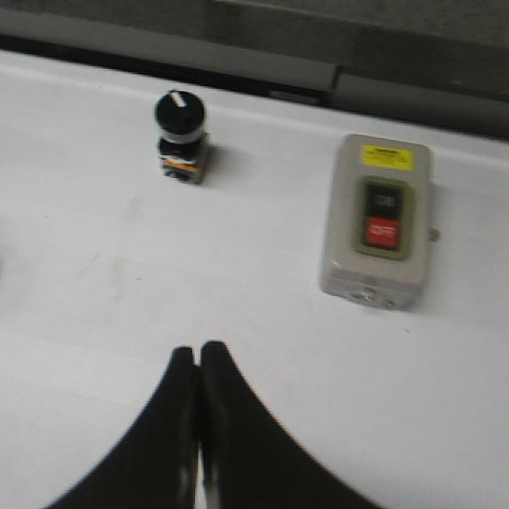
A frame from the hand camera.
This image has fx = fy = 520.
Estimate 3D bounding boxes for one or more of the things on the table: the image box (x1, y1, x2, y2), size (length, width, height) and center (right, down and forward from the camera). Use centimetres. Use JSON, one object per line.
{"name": "gray switch box", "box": [320, 135, 431, 309], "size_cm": [10.1, 6.0, 5.3], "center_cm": [7.6, -2.0, 36.0]}

